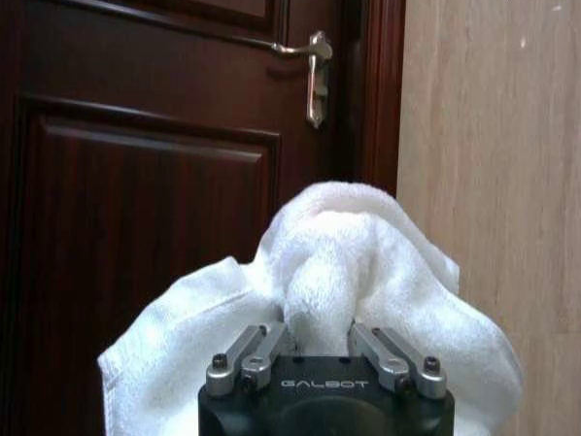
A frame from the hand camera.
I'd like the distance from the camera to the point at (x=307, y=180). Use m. 0.65 m.
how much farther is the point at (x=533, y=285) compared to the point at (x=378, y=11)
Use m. 0.09 m.
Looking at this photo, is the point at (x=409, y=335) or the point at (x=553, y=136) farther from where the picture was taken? The point at (x=553, y=136).
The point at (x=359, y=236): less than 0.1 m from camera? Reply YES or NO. NO.
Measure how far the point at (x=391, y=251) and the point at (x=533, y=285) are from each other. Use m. 0.61 m.
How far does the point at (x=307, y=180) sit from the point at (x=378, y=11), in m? 0.27 m.
